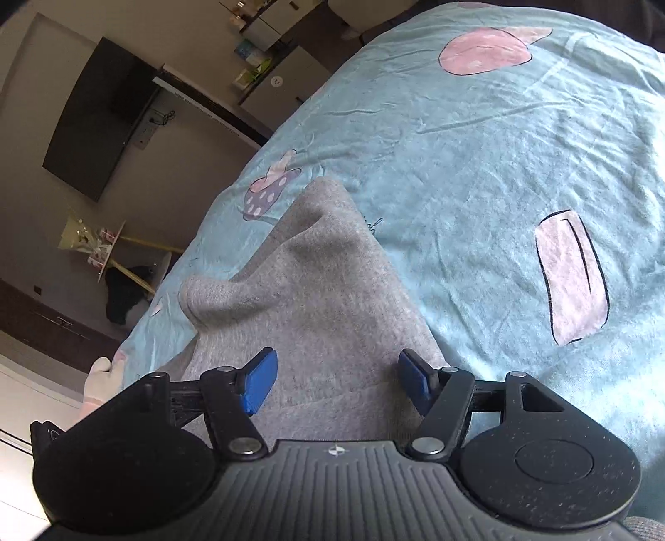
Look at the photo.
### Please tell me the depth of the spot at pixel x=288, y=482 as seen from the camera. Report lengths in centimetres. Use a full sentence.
The spot at pixel x=288, y=482 appears at a camera distance of 4.7 centimetres.

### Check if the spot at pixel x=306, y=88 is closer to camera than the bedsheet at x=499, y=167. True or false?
False

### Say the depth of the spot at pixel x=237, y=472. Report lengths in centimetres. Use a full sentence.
Relative to the camera, the spot at pixel x=237, y=472 sits at a depth of 4.9 centimetres.

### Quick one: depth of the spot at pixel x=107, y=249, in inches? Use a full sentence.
Looking through the camera, the spot at pixel x=107, y=249 is about 61.4 inches away.

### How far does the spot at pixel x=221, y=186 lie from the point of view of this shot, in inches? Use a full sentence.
From where the picture was taken, the spot at pixel x=221, y=186 is about 71.8 inches away.

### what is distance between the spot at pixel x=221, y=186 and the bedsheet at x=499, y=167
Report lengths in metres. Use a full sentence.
The segment joining the spot at pixel x=221, y=186 and the bedsheet at x=499, y=167 has a length of 1.919 metres.

